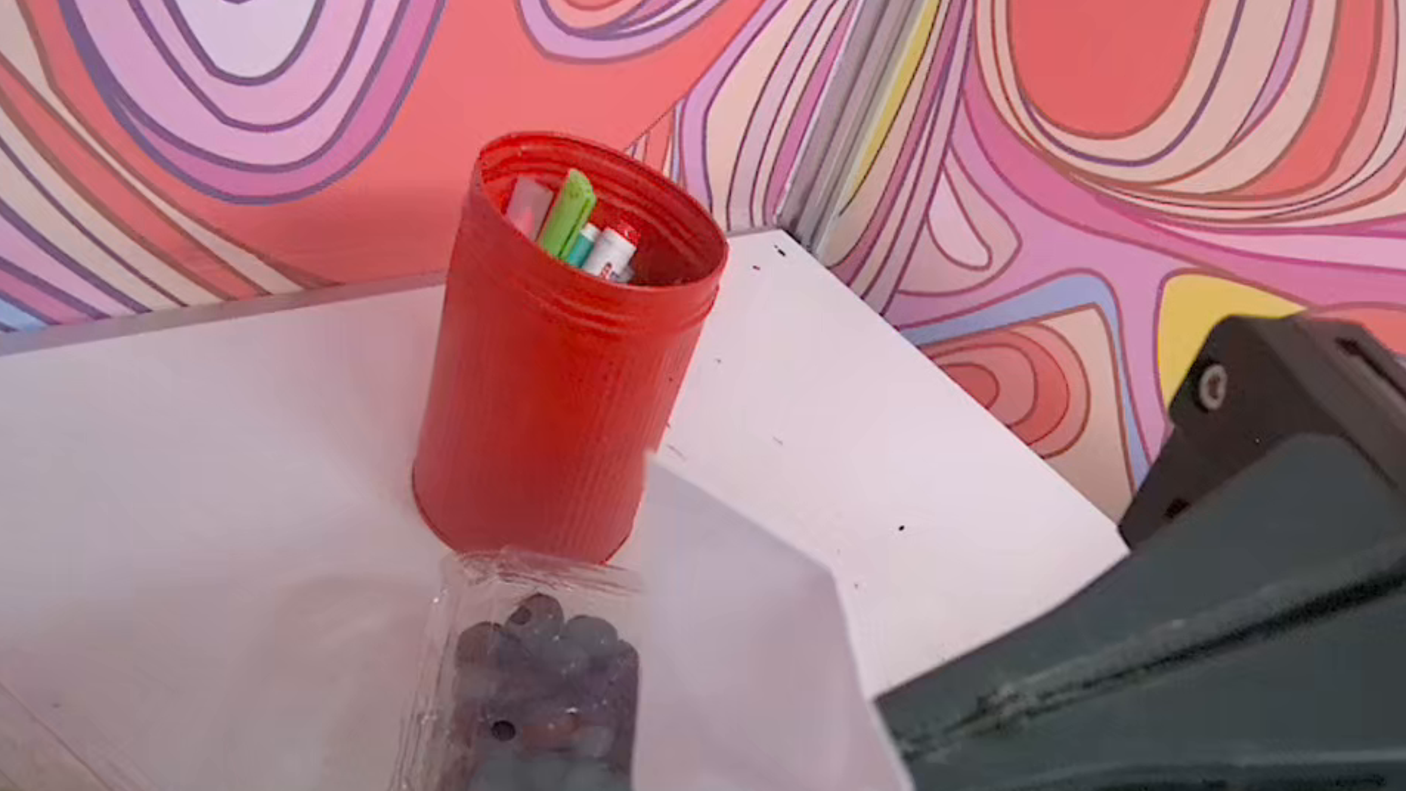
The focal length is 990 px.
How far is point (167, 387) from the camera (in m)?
0.454
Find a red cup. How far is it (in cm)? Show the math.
Pixel: (561, 362)
Endpoints: (442, 322), (677, 389)
Apparent size = sqrt((677 - 442)**2 + (389 - 322)**2) = 244 px
True size ~ 9.8 cm
Distance from the camera = focal length * true size / apparent size = 990 * 9.8 / 244 = 39.8 cm
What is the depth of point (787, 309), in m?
0.739
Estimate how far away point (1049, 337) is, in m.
0.786
